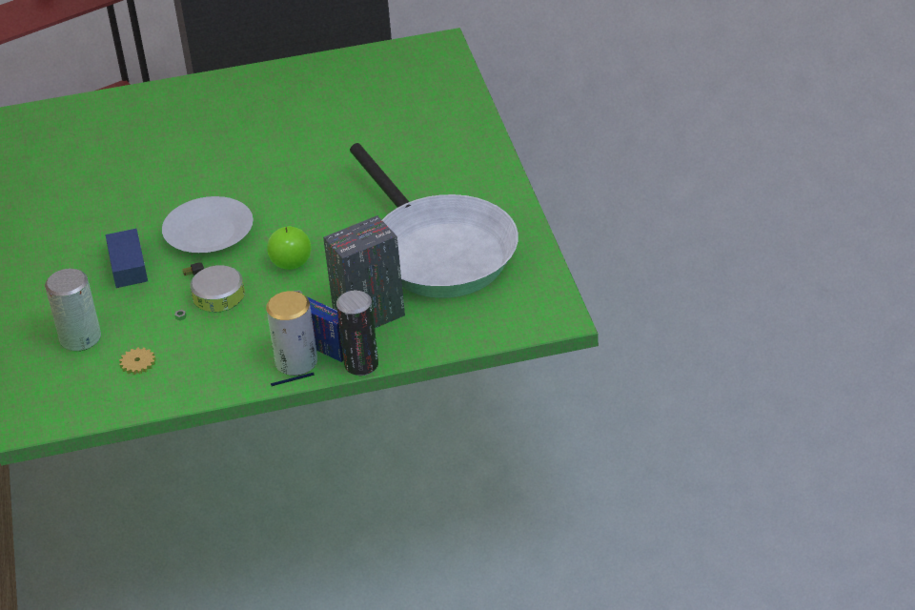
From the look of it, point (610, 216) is 4.02 m from the camera.
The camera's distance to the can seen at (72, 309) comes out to 2.78 m.
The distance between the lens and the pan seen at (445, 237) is 3.00 m.
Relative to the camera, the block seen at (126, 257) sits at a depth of 2.96 m.
